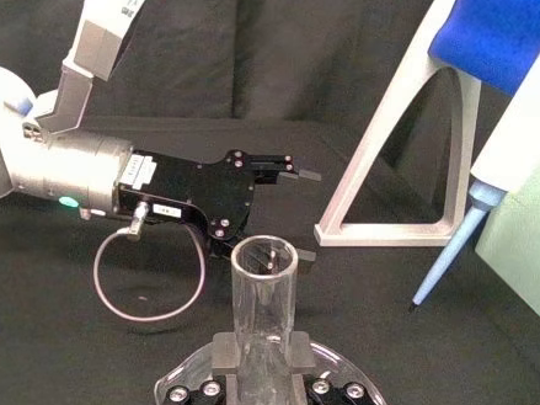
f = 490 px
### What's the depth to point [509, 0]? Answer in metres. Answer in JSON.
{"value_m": 0.354}

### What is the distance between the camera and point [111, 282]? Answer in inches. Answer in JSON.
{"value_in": 16.4}

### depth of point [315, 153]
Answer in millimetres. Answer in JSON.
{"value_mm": 729}

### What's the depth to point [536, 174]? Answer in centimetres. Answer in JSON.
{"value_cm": 84.1}

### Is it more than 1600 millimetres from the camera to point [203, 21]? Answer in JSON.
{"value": false}

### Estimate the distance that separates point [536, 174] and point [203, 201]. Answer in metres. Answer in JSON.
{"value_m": 0.697}

